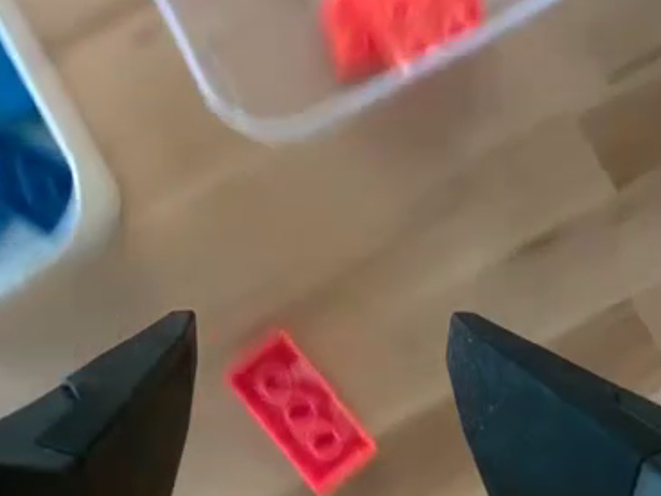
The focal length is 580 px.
Input: Estimate how far from the lens point x=505, y=281 is.
Output: ~27.3 cm
Input: How far does point x=282, y=369 lie from the point of view of this shot?
Output: ~24.3 cm
Input: Point x=365, y=462 to point x=282, y=369, how far?
Output: ~6.3 cm
Input: Point x=119, y=0 is how far from point x=306, y=17?
Output: ~8.7 cm
Input: How far is point x=306, y=17 from me, looking through this camera?
Output: ~26.6 cm
Input: Which is closer to the camera if you compare point x=365, y=462 and point x=467, y=416?
Output: Point x=467, y=416
